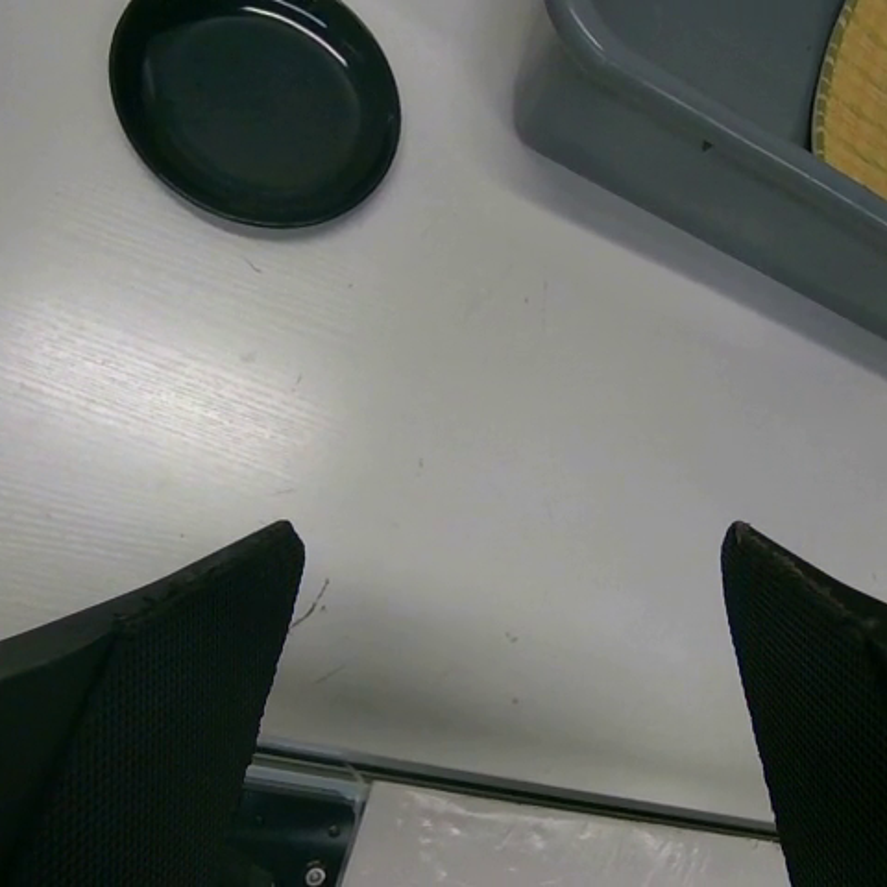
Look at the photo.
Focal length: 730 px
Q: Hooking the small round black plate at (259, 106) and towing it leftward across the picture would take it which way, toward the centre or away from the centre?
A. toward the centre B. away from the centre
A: B
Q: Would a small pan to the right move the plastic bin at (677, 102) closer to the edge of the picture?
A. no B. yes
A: A
